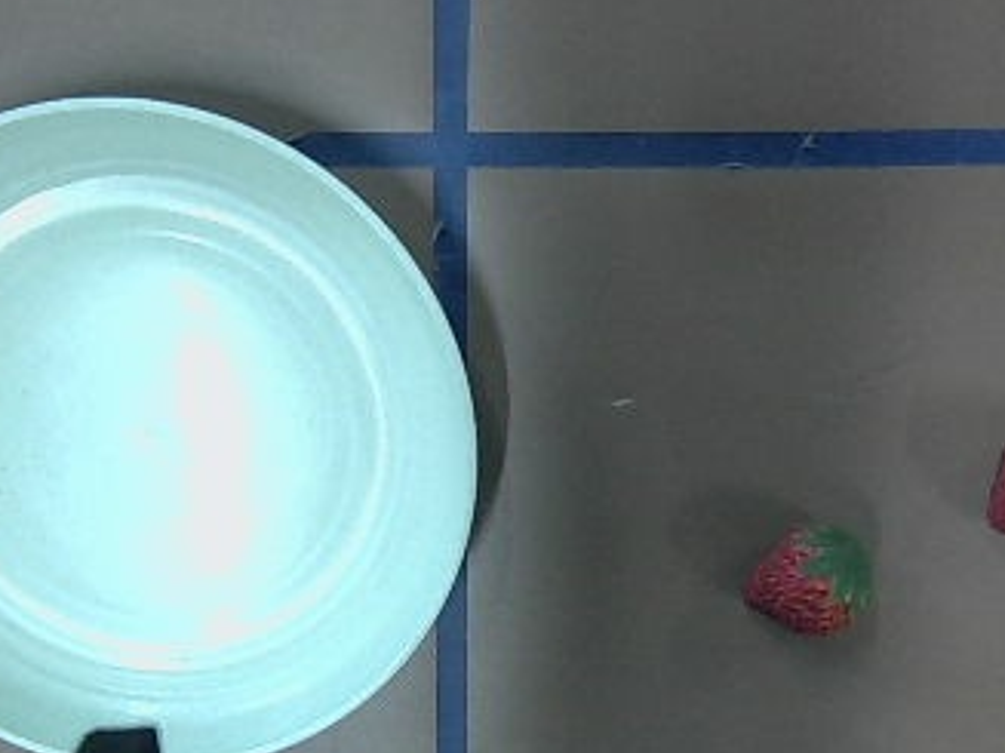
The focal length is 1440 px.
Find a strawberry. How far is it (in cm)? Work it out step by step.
Pixel: (815, 579)
Edges: (782, 621), (855, 539)
Span in pixels = sqrt((855 - 782)^2 + (621 - 539)^2) = 110 px
Actual span: about 3.2 cm
Depth = focal length * actual span / span in pixels = 1440 * 3.2 / 110 = 41.9 cm
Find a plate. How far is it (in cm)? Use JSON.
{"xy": [133, 441], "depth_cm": 42.3}
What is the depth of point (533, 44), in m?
0.40
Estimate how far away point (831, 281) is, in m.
0.41
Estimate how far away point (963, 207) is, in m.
0.40
